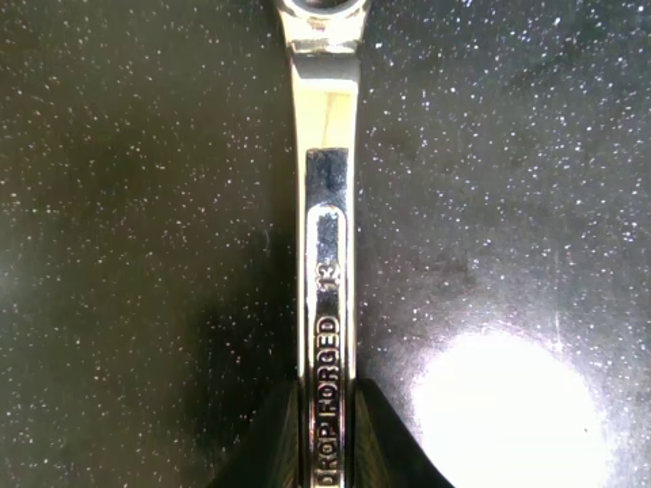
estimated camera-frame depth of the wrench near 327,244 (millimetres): 97
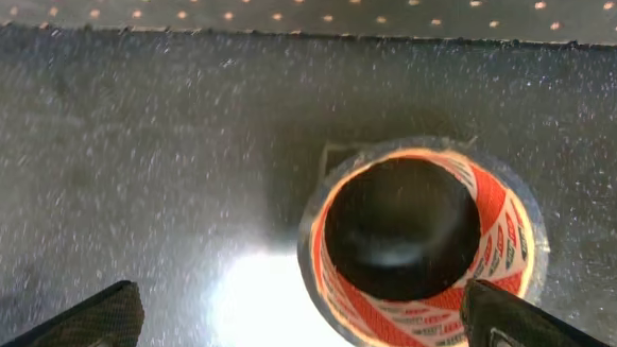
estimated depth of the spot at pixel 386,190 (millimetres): 184
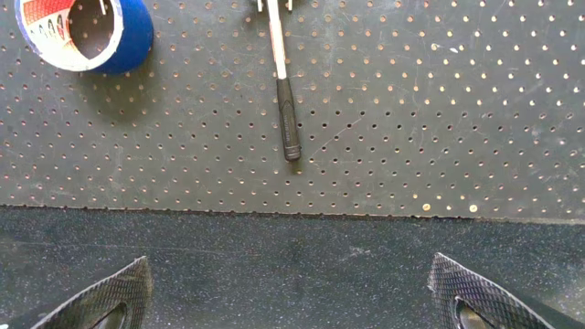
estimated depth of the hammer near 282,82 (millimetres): 296
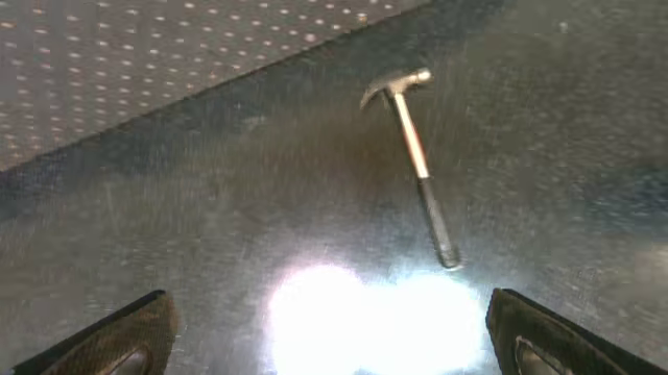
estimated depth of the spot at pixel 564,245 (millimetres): 292
